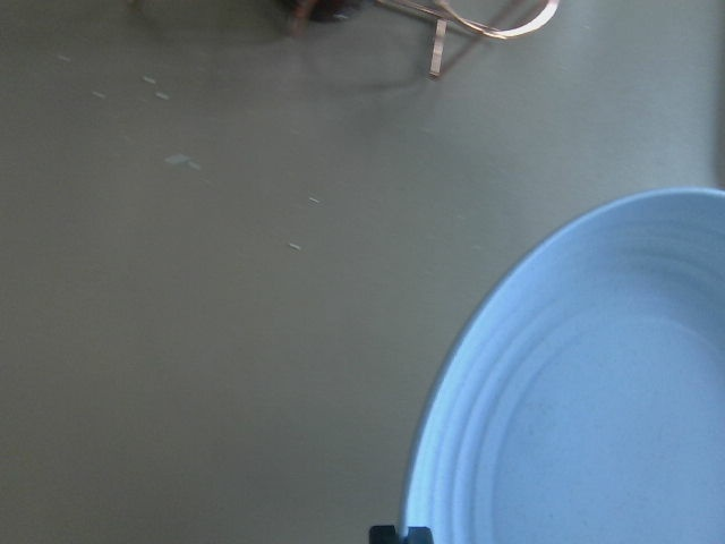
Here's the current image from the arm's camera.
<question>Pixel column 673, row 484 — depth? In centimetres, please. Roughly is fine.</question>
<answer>19 centimetres.</answer>
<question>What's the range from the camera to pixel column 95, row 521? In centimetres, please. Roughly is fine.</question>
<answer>25 centimetres.</answer>
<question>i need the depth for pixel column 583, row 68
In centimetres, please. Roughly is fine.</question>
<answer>37 centimetres.</answer>
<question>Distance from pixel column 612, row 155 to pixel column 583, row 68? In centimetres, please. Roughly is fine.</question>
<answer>6 centimetres.</answer>
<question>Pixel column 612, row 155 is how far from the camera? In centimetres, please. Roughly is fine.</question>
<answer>37 centimetres.</answer>
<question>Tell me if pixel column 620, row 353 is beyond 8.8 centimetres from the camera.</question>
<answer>Yes.</answer>
